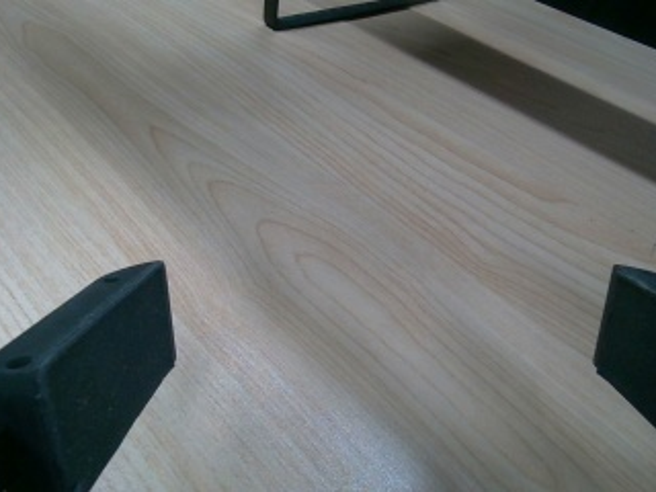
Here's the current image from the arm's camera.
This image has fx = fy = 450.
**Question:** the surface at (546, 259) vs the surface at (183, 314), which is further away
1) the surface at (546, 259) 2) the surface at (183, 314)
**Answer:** 1)

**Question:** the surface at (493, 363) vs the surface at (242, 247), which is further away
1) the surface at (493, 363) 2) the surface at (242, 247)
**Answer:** 2)

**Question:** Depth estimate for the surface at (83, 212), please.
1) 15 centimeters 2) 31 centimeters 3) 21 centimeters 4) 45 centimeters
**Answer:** 3)

